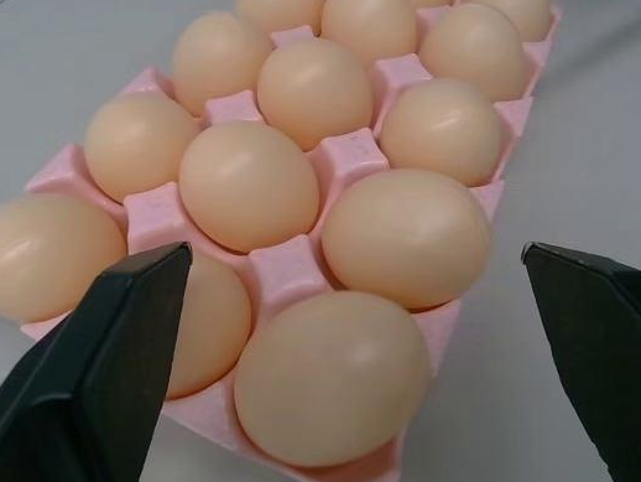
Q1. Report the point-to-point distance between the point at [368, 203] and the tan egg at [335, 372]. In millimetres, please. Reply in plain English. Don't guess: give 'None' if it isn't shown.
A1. Somewhere around 44 millimeters.

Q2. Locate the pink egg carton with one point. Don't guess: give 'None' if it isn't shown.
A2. [345, 157]

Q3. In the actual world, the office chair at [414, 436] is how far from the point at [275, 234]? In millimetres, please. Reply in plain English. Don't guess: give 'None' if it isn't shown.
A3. None

